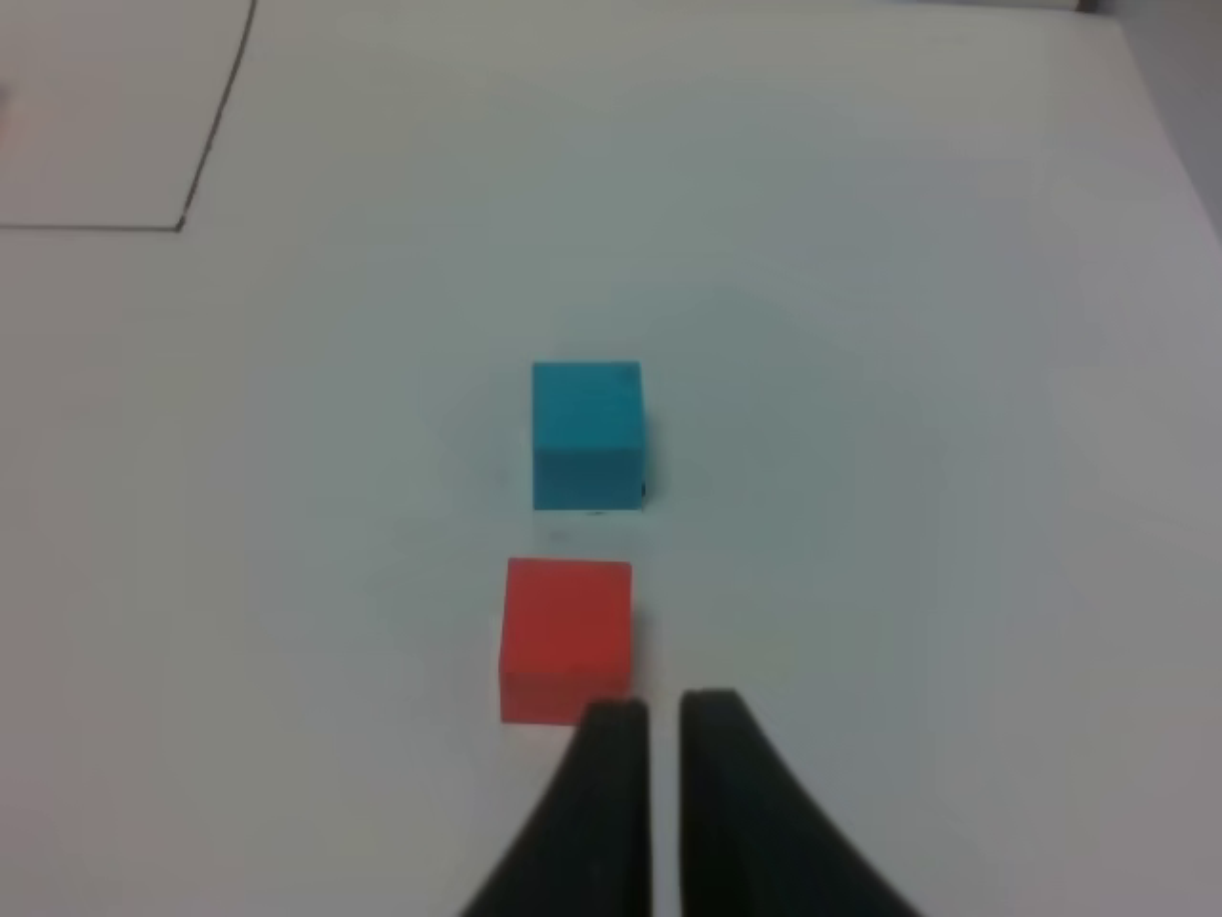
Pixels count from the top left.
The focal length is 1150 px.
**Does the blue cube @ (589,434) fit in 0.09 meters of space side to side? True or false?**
True

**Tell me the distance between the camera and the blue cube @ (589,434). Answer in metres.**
0.412 meters

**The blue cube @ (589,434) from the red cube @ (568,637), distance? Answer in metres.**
0.082 meters

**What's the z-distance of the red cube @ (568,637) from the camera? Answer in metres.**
0.362 meters

